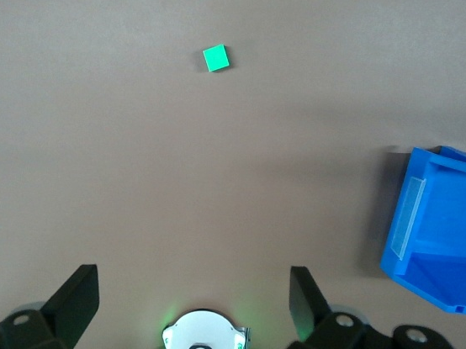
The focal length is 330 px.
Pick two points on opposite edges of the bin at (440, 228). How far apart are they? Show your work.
True size ≈ 25.7 cm
Opposite edges: (431, 150), (431, 302)
Size in pixels = 302 - 150 = 152 px
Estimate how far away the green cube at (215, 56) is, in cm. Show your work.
True size ≈ 4.0 cm
Opposite edges: (212, 46), (220, 70)
Size in pixels = √((220 - 212)² + (70 - 46)²) = 25 px
Depth = focal length × true size / size in pixels = 330 × 4.0 / 25 = 52.8 cm
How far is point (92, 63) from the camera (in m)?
0.581
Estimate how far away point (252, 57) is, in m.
0.560
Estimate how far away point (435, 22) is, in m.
0.526
